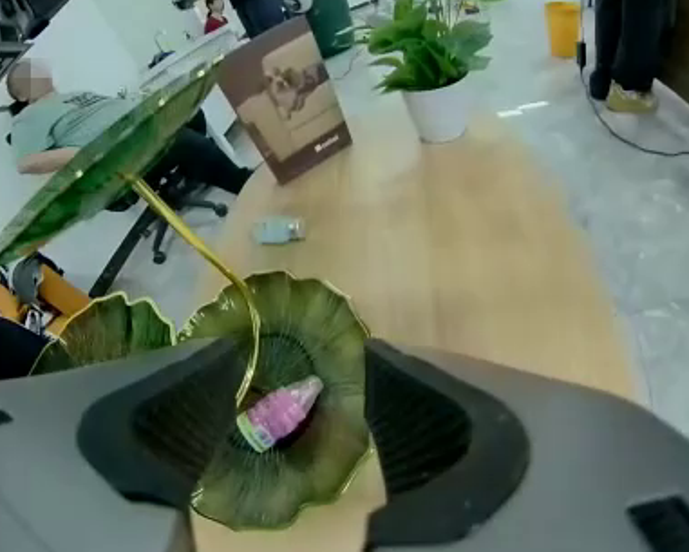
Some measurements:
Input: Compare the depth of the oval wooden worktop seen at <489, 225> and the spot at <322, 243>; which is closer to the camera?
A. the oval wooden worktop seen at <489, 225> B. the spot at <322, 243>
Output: A
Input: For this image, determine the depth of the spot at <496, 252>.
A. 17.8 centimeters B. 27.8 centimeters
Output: B
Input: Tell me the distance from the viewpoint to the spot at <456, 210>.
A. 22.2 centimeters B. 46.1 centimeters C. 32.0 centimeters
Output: C
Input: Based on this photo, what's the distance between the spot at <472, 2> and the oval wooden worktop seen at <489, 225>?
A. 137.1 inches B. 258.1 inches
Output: A
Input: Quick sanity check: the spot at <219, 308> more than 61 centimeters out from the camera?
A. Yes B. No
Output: B
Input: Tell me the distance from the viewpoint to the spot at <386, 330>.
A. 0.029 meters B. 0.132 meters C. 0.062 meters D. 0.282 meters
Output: D
